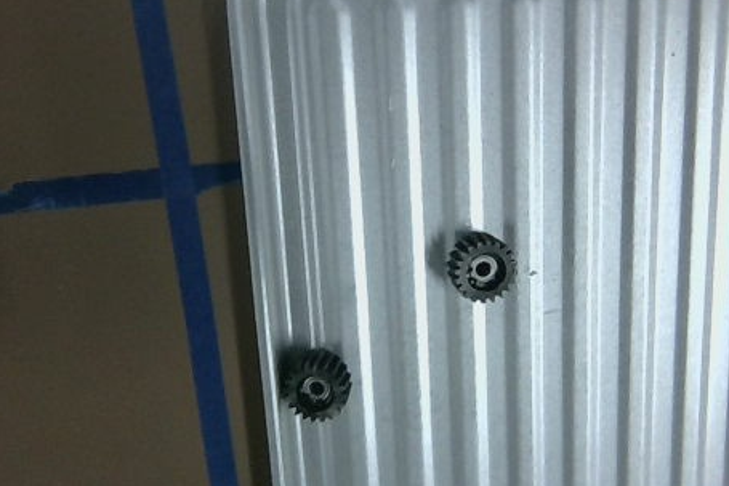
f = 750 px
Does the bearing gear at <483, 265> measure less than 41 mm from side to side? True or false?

true

